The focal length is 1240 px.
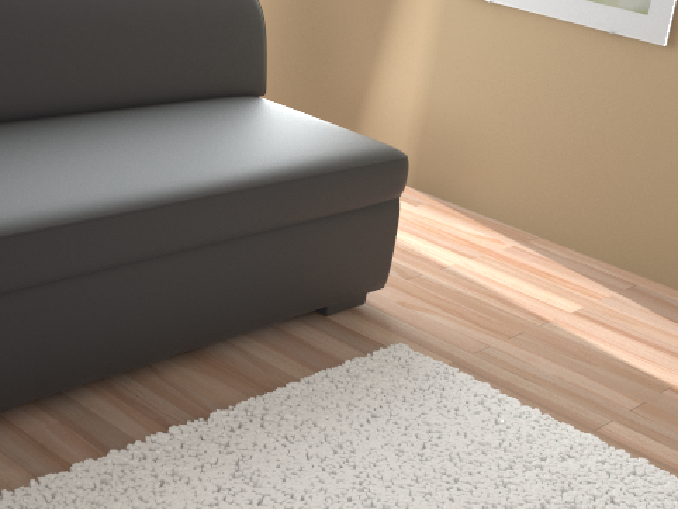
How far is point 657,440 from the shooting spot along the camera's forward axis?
300 centimetres

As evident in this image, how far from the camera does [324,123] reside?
135 inches

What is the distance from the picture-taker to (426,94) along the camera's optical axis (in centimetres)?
449

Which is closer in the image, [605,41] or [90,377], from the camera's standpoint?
[90,377]

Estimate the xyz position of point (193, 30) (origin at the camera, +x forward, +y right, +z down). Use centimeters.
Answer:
(343, -41, -63)

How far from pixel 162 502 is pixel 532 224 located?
225 cm

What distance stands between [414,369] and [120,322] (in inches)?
30.2

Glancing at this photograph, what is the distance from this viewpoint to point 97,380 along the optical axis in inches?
112

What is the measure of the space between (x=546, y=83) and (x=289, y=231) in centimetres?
148

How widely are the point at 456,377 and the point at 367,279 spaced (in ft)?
1.49

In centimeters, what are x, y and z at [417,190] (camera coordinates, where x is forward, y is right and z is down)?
(459, 29, -24)

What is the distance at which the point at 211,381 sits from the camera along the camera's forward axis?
9.57ft

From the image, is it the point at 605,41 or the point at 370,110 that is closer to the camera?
the point at 605,41

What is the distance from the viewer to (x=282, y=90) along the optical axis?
494 centimetres

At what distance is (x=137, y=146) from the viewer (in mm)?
2928

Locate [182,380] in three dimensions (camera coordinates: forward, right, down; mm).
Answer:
(2901, -366, 291)

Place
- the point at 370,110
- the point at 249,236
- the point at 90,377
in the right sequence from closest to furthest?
the point at 90,377, the point at 249,236, the point at 370,110

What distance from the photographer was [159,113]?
3.24 meters

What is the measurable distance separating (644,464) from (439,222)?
5.31 feet

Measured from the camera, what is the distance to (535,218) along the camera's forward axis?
4.29 metres

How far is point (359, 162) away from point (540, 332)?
0.76 metres

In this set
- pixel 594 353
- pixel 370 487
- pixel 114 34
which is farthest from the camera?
pixel 594 353
